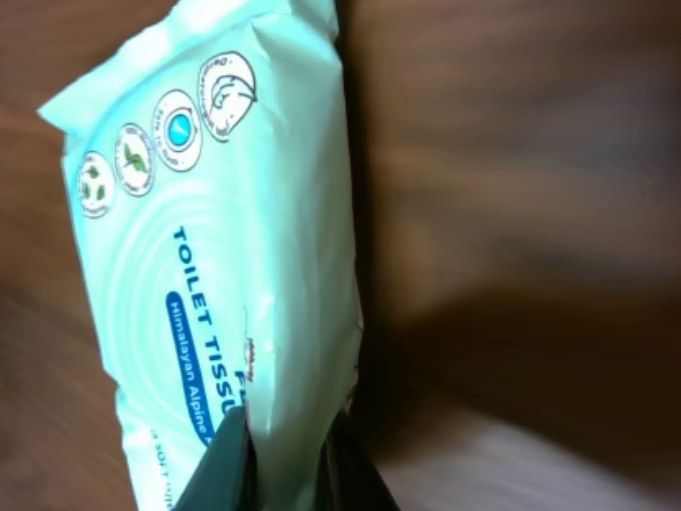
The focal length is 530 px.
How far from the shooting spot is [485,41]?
0.086m

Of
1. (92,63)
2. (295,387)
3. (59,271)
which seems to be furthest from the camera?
(59,271)

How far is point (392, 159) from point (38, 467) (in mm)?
215

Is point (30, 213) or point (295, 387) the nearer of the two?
point (295, 387)

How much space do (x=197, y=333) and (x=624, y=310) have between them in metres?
0.071

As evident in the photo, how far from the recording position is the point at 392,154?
98 mm

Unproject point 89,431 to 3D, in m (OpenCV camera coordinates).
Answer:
(-0.092, 0.064, 0.186)

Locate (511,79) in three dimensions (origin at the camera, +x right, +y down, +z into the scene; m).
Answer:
(0.026, -0.027, 0.085)

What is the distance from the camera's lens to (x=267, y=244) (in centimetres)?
8.3

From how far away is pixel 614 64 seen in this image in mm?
78

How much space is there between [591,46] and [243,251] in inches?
2.36

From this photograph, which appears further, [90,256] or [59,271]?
[59,271]

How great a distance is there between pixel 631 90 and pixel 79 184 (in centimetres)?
10.4

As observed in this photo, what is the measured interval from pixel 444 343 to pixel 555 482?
0.030 meters

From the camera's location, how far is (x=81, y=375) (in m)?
0.180

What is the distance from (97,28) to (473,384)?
127 mm

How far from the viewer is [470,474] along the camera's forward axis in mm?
105

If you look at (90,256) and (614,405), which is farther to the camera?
(90,256)

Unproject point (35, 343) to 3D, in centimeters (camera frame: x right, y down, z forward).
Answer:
(-11.8, 3.4, 19.4)

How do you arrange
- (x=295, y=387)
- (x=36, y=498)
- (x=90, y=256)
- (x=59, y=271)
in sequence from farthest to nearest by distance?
1. (x=36, y=498)
2. (x=59, y=271)
3. (x=90, y=256)
4. (x=295, y=387)

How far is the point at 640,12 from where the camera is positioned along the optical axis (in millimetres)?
75

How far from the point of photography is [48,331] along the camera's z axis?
0.185 metres

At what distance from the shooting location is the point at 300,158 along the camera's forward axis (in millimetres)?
84
